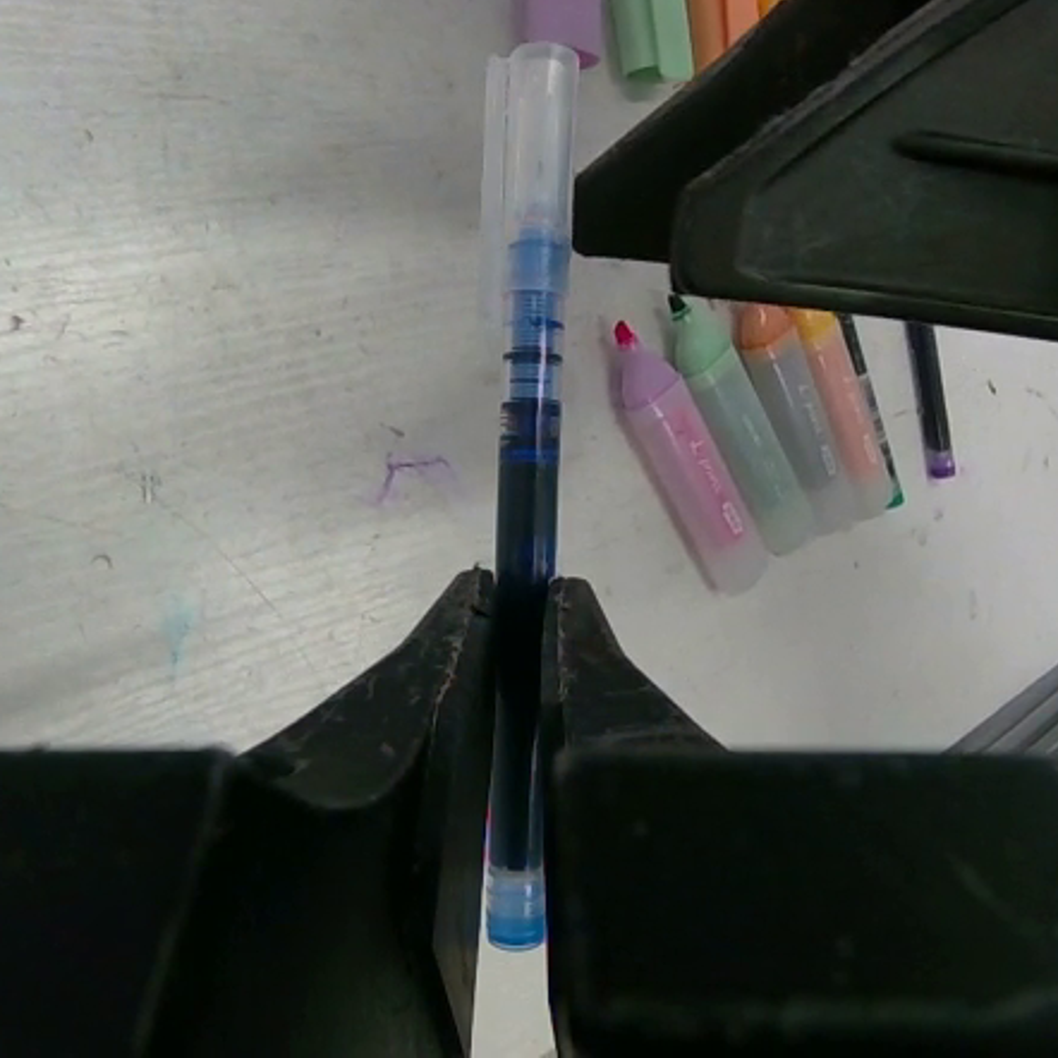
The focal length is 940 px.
the pink marker grip opening ... 23 mm
foreground pick, the pink marker vs the slim blue pen at [532, 87] ... the slim blue pen
the pink marker size along longest axis ... 101 mm
